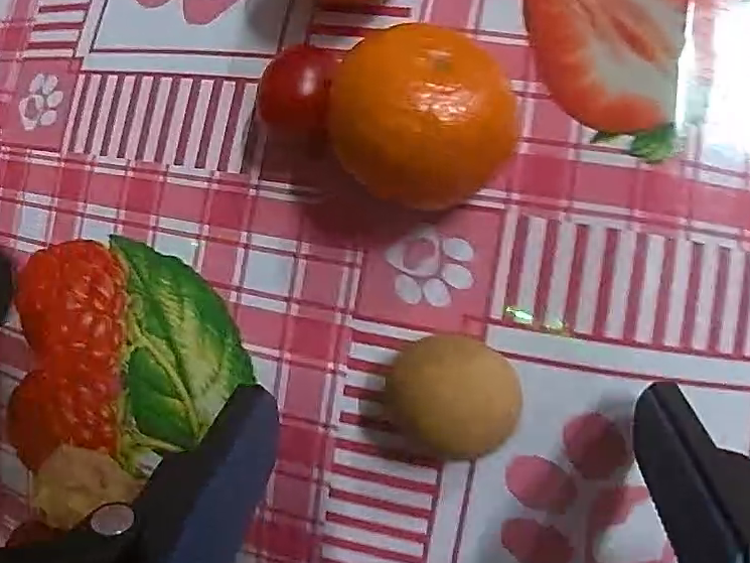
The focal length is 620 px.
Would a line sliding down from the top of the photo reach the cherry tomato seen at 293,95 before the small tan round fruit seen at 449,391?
Yes
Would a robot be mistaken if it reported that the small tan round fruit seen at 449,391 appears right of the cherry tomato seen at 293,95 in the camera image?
No
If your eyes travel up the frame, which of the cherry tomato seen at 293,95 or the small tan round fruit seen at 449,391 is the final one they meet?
The cherry tomato
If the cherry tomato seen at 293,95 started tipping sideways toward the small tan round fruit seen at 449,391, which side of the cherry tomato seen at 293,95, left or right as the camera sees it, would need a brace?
Right
